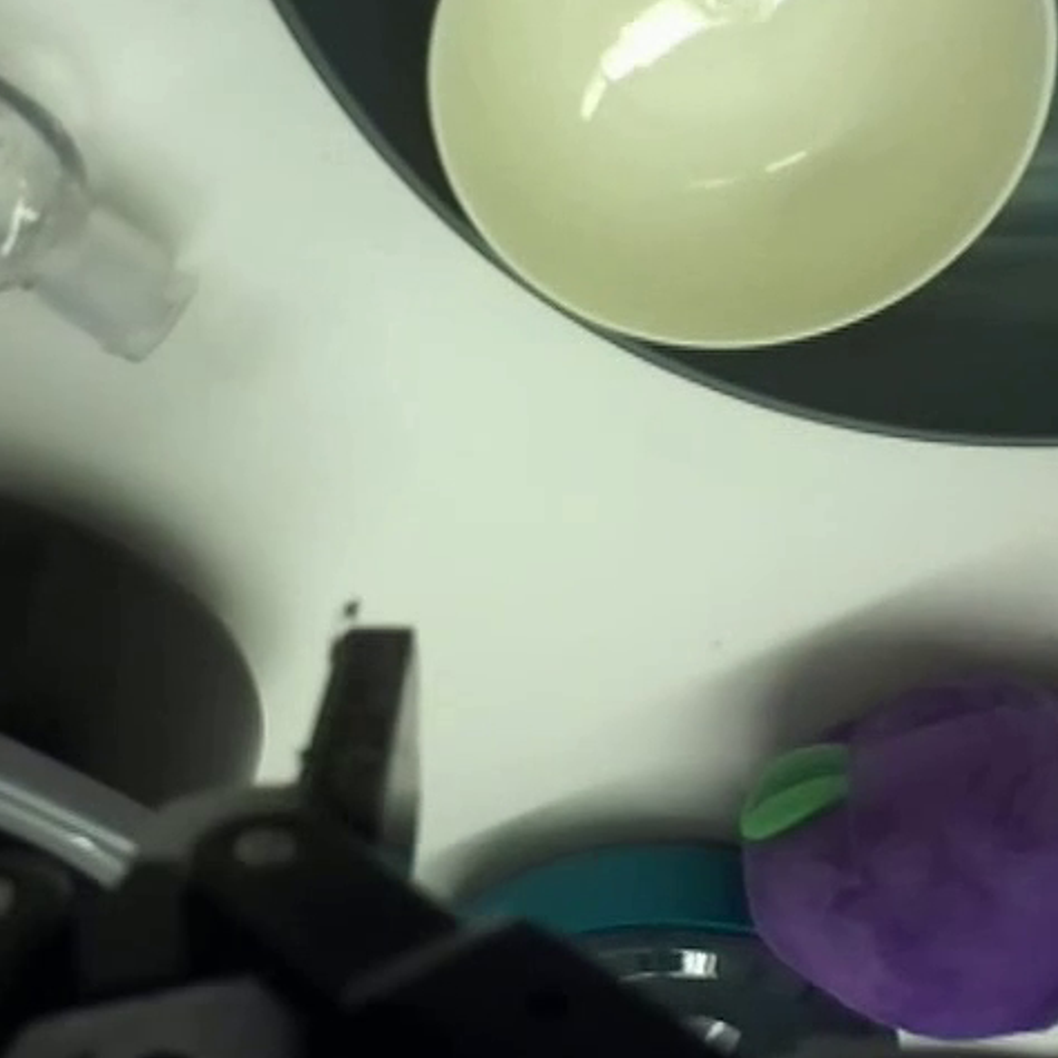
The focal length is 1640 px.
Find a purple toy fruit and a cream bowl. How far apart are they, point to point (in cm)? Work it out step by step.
Purple toy fruit: pixel (947, 829), depth ≈ 33.0 cm
Cream bowl: pixel (739, 36), depth ≈ 23.5 cm
Offset in the image plane ≈ 14.5 cm
Depth offset = 33.0 - 23.5 = 9.5 cm
Straight-line distance = sqrt(offset in the image plane^2 + depth offset^2) = sqrt(14.5^2 + 9.5^2) = 17.3 cm
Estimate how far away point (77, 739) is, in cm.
28.2
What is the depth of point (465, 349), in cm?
30.1
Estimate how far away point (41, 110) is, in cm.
27.0
